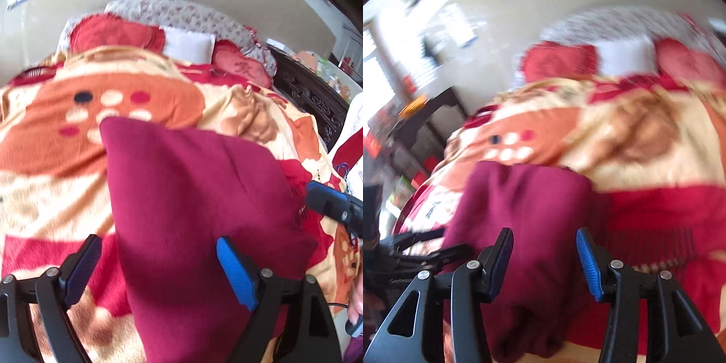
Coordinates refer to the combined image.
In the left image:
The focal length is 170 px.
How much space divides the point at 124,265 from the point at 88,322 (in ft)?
0.26

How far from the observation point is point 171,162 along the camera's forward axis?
5.96 inches

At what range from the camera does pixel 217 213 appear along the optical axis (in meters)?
0.14

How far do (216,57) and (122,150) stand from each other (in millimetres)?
905

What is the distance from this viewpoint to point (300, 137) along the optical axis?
0.41m

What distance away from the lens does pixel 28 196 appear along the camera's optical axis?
14.3 cm

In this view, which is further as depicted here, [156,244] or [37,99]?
[37,99]

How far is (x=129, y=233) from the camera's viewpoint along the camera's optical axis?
11.2 cm

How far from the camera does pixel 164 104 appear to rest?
274 mm

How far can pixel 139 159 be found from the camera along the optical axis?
0.458 ft

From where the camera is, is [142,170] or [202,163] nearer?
[142,170]

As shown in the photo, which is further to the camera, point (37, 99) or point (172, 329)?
point (37, 99)

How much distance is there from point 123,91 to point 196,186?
0.23 m

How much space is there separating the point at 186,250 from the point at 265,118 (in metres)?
0.31

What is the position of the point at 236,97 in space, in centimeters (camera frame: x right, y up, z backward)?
(11.6, 17.0, -30.9)

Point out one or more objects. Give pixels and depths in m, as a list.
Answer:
- blanket (26, 173): 0.153 m
- red cushion (241, 67): 0.736 m

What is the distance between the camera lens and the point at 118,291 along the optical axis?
0.380 feet

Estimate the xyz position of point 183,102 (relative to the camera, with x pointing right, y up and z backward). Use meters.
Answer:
(0.008, 0.142, -0.285)
